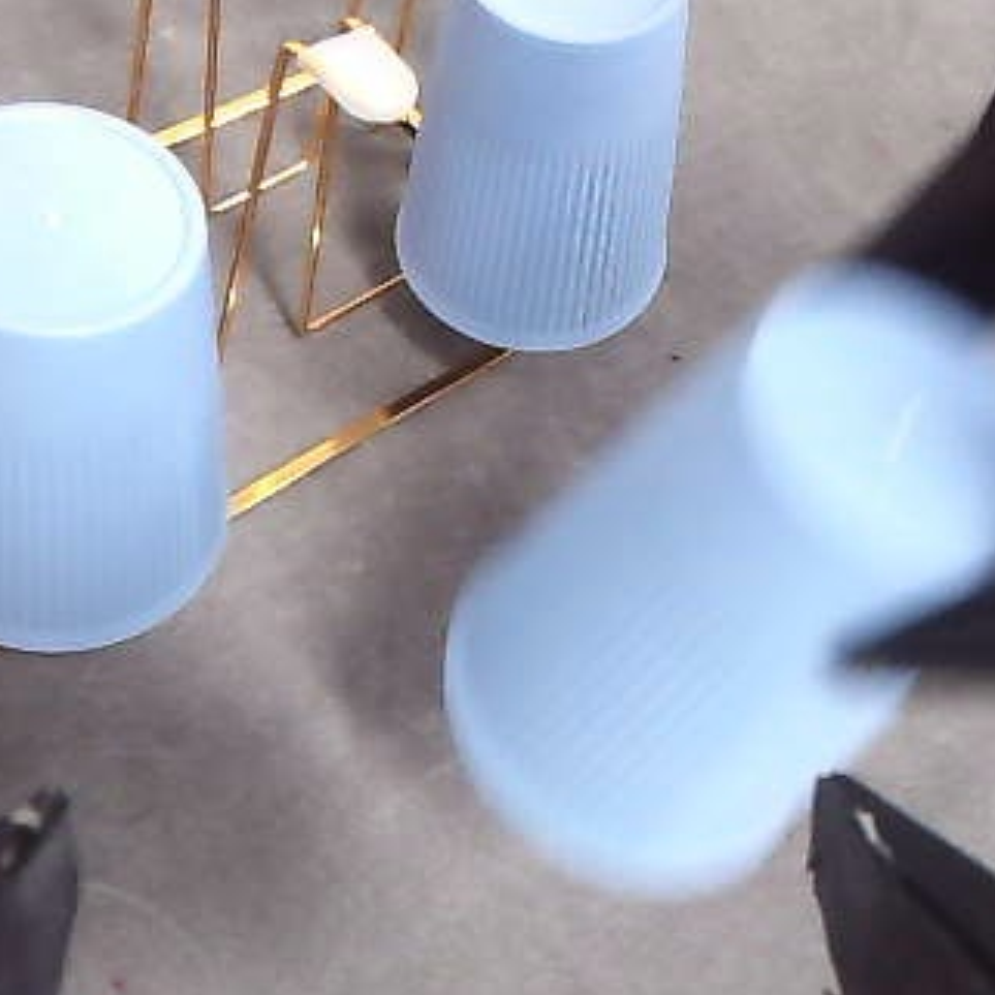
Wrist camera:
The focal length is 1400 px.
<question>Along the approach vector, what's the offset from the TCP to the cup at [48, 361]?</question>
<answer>5.7 inches.</answer>
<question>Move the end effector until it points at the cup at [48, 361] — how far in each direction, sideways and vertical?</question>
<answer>Adjust 2.9 inches to the left and 0.1 inches up.</answer>
